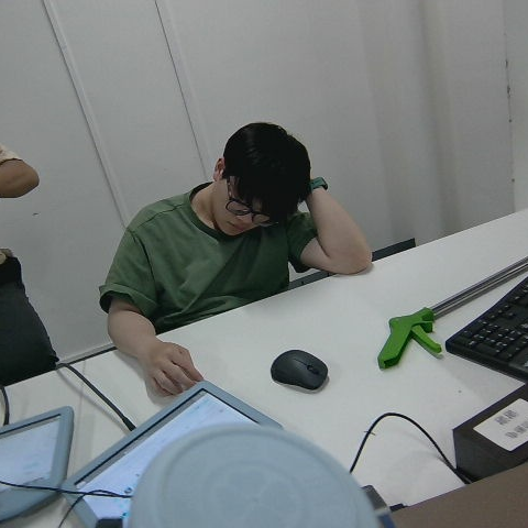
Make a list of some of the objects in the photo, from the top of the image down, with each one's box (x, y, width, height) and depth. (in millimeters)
eyeglasses: [226, 177, 51, 50], 1144 mm
black computer mouse: [271, 350, 57, 41], 875 mm
gray tablet device: [62, 381, 218, 147], 777 mm

